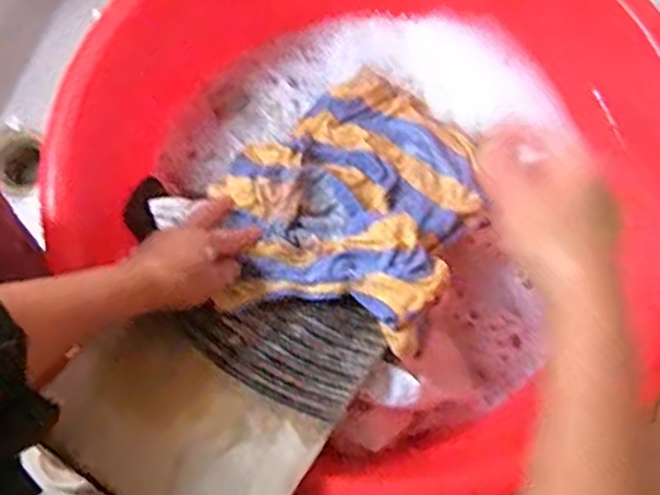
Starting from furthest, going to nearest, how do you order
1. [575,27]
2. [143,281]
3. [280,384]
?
[575,27] → [280,384] → [143,281]

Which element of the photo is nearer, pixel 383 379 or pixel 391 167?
pixel 383 379

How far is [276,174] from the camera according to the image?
63.8 centimetres

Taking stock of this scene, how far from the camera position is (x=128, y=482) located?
48.1cm

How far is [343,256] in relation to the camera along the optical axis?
596 millimetres

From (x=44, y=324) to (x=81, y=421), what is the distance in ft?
0.34

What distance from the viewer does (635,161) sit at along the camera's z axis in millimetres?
675

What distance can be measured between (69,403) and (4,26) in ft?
1.97

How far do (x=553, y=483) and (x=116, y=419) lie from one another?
0.33m

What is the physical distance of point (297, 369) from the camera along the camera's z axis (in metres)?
0.56

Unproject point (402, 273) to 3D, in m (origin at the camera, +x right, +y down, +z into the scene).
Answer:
(0.060, 0.021, 0.585)

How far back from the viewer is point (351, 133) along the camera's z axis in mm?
710

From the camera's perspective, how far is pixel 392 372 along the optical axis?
0.60m

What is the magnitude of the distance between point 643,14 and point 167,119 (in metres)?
0.48

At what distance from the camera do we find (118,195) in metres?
0.68

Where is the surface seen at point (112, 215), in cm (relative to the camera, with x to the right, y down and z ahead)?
(-21.0, -3.1, 66.5)

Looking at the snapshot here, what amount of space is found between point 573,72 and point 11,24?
0.69m

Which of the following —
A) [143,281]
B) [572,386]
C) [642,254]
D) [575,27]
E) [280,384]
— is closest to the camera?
[572,386]

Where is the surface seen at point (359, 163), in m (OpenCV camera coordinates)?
(0.029, -0.084, 0.690)

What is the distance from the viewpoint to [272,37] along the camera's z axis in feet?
2.58

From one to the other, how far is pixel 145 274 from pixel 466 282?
0.36 meters

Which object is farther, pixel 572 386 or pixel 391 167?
pixel 391 167

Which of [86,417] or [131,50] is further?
[131,50]
